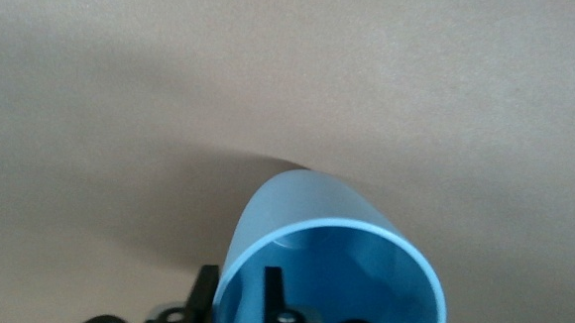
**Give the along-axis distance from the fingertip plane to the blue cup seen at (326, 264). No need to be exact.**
about 4 centimeters

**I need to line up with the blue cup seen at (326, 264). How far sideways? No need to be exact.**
right 4 centimeters

